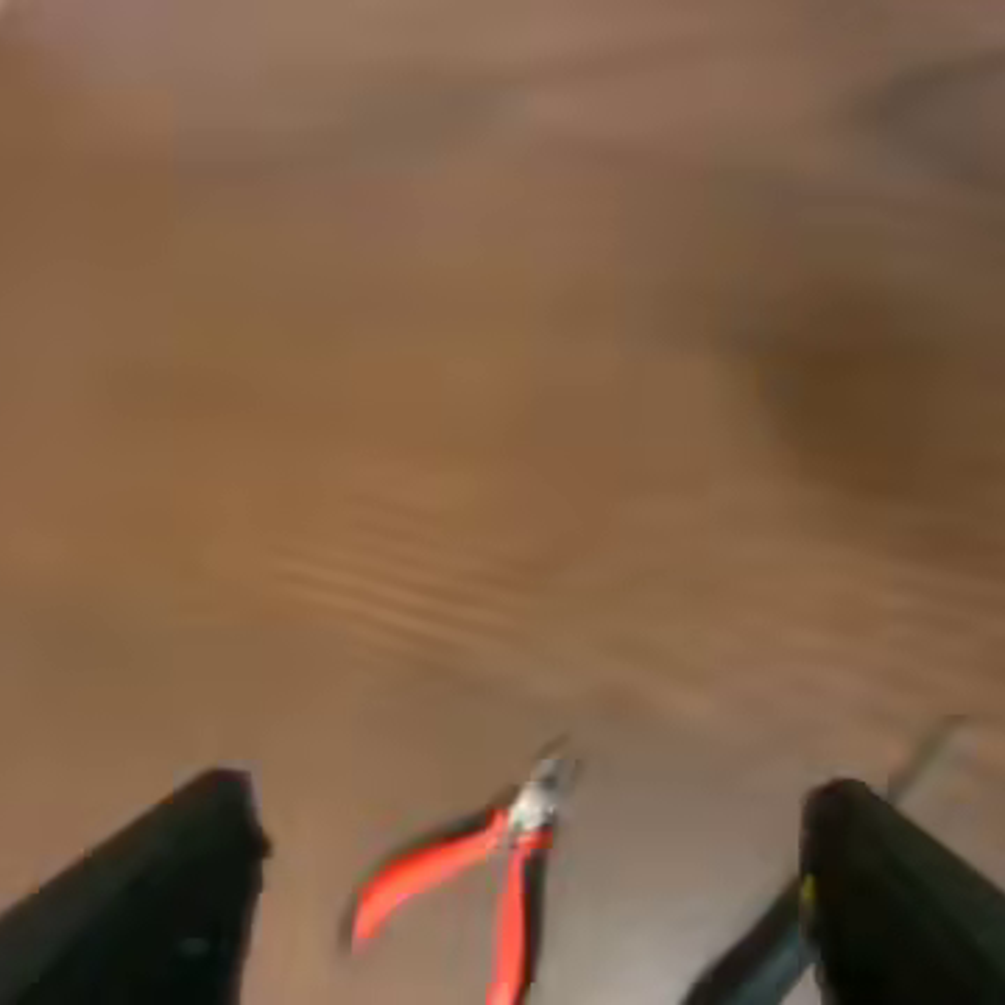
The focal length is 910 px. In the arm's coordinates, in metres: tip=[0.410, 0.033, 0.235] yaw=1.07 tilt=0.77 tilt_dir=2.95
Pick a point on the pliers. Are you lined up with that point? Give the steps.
Pliers: pixel (509, 827)
Spot straight below the gripper: (723, 780)
Offset right in the image ~ -0.077 m
Offset up in the image ~ -0.017 m
Image right, in the arm's axes = (cos(yaw), sin(yaw)) = (cos(1.07), sin(1.07)) = (0.480, 0.877)
Image up, in the arm's axes = (-sin(yaw), cos(yaw)) = (-0.877, 0.480)
Move = offset right * image right + offset up * image up = -0.077 * (0.480, 0.877) + (-0.017) * (-0.877, 0.480) = (-0.022, -0.076) m
Target = tip + move = (0.410, 0.033) + (-0.022, -0.076) = (0.388, -0.043) m
Distance to move = sqrt((-0.022)**2 + (-0.076)**2) = 0.079 m
Lined up (within 0.02 m)? 0.079 >= 0.02, so no
